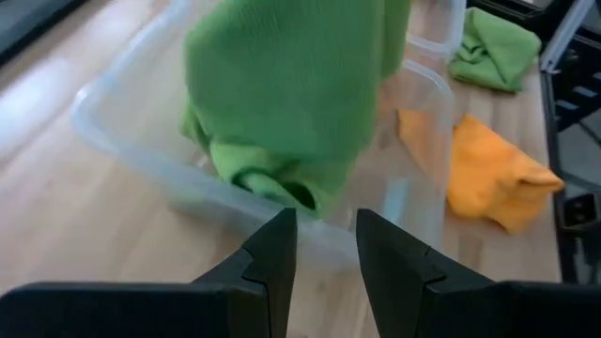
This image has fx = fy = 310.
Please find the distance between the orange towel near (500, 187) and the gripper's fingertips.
Close to 321 millimetres.
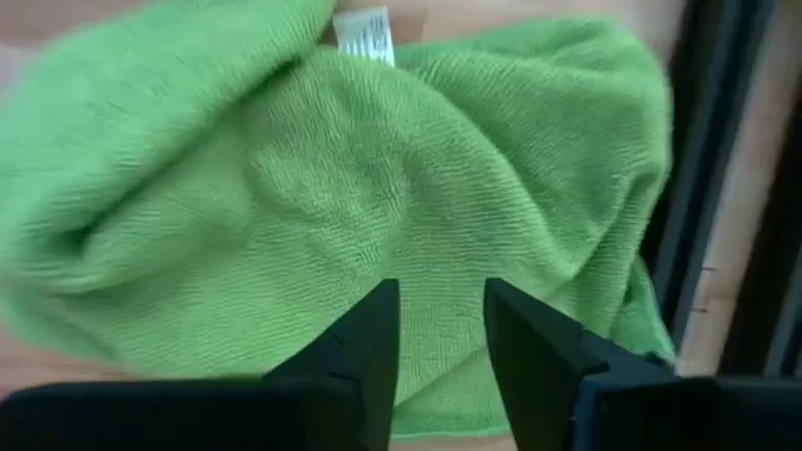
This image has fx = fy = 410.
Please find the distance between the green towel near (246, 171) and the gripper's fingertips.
Close to 83 millimetres.
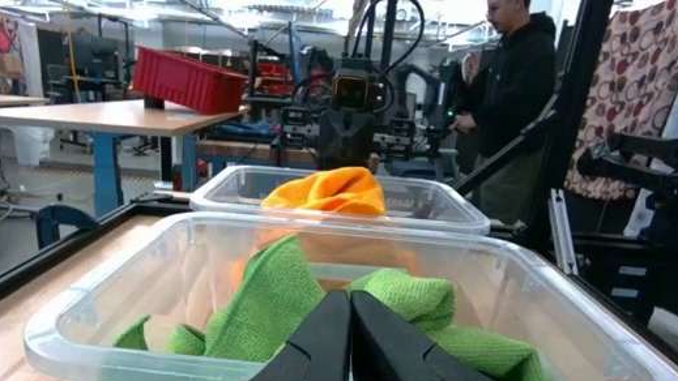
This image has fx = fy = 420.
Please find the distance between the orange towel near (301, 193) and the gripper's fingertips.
Close to 293 millimetres.
